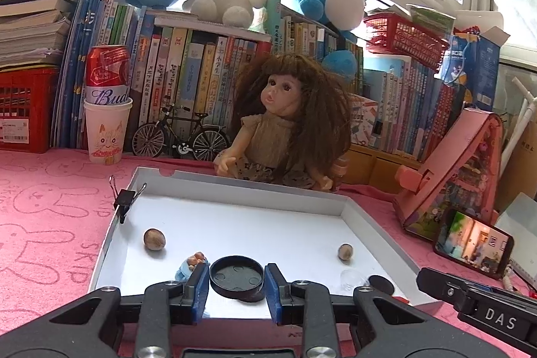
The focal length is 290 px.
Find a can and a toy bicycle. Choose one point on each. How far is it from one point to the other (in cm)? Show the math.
Can: at (105, 62), depth ≈ 33.5 cm
Toy bicycle: at (153, 137), depth ≈ 46.8 cm
Difference across the image ≈ 9.2 cm
Depth difference = 46.8 − 33.5 = 13.3 cm
Total distance = √(difference across the image² + depth difference²) = √(9.2² + 13.3²) = 16.2 cm
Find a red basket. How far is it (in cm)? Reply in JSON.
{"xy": [392, 34], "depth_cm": 50.1}
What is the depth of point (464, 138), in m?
0.357
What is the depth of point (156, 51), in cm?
42.8
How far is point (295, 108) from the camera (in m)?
0.399
